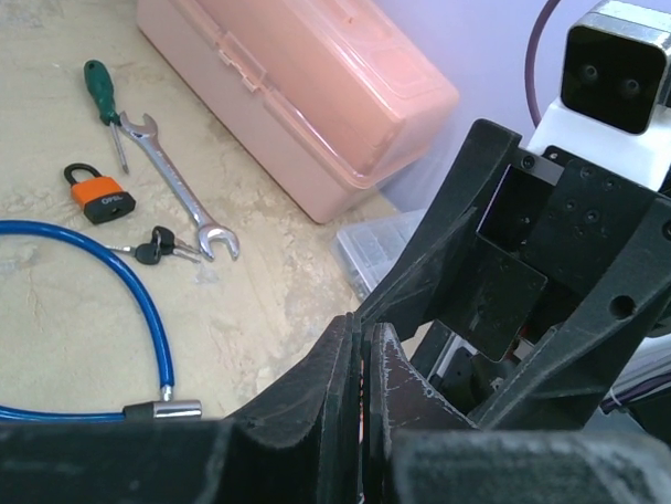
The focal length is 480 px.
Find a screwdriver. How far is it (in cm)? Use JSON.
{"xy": [99, 84], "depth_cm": 55.0}
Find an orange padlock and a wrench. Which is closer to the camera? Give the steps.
Orange padlock: at (106, 202), depth ≈ 47.0 cm
Wrench: at (213, 231), depth ≈ 54.6 cm
Compare the depths: 47.0 < 54.6
Answer: orange padlock
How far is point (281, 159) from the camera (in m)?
0.626
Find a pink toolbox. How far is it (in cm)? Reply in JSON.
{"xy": [313, 79], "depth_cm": 55.7}
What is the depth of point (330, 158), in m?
0.581
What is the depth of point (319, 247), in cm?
64.5
